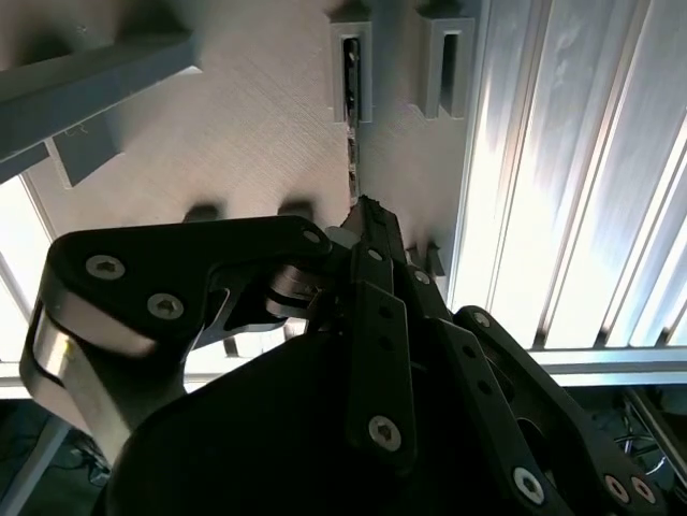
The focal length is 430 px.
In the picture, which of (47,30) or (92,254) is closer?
(92,254)

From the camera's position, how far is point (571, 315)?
25.7cm

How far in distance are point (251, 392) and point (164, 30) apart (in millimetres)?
159

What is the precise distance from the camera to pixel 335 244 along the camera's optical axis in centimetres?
12.8

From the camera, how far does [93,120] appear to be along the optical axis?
0.178 m

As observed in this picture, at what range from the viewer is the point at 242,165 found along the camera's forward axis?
20.0cm

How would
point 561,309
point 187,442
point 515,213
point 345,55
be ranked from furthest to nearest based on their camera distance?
1. point 561,309
2. point 515,213
3. point 345,55
4. point 187,442

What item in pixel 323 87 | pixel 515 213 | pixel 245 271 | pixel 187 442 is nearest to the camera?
pixel 187 442

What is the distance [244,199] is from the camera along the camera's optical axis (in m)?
0.209

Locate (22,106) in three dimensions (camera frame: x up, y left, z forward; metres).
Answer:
(0.029, 0.063, 0.082)

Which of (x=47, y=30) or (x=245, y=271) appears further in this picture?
(x=47, y=30)

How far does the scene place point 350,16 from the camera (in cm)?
16.6

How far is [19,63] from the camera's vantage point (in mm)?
176

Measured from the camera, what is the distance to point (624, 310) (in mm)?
254

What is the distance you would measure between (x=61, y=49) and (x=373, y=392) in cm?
19.0

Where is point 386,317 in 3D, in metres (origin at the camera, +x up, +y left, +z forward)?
(-0.014, -0.010, 0.096)

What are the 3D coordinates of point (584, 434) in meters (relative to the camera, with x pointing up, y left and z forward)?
(-0.038, -0.051, 0.089)

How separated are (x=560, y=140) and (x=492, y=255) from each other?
0.221 ft

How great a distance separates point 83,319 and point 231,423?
3.2 centimetres

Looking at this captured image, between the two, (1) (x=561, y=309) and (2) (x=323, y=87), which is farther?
(1) (x=561, y=309)

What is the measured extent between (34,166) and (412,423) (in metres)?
0.215

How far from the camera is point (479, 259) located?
0.771 feet
